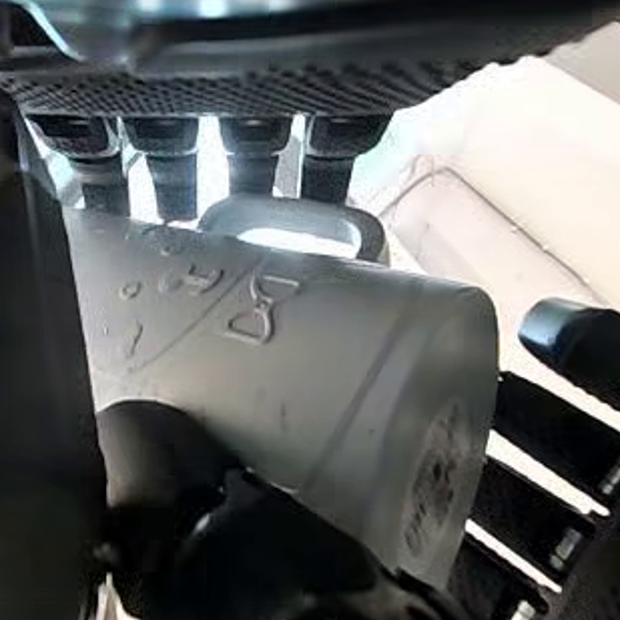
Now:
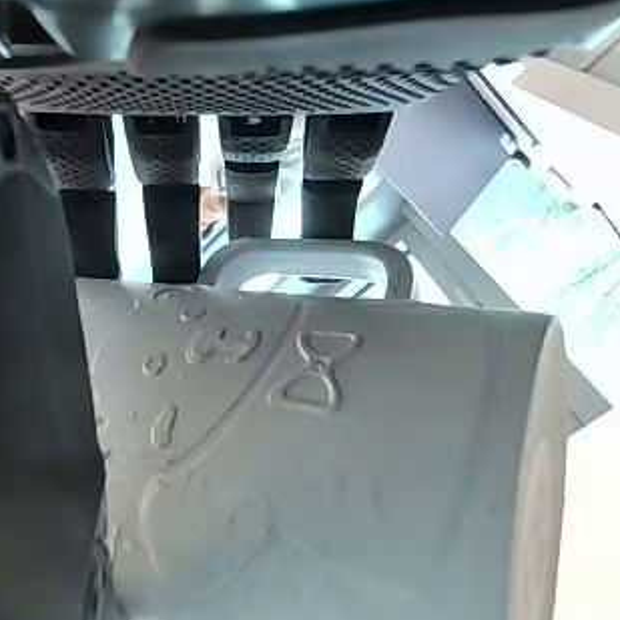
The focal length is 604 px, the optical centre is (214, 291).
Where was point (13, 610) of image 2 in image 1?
on the gripper
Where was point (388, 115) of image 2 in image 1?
on the gripper
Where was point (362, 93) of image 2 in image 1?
on the gripper
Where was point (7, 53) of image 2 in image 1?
on the gripper
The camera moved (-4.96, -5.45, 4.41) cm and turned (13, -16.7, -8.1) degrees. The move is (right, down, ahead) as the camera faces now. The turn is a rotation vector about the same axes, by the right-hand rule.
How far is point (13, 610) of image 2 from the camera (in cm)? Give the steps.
Same point in image 1: it moves with the camera, so can't triangulate
Depth by eye ≈ 6.0 cm
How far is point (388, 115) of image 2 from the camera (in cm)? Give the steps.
Same point in image 1: it moves with the camera, so can't triangulate
Depth by eye ≈ 11.7 cm
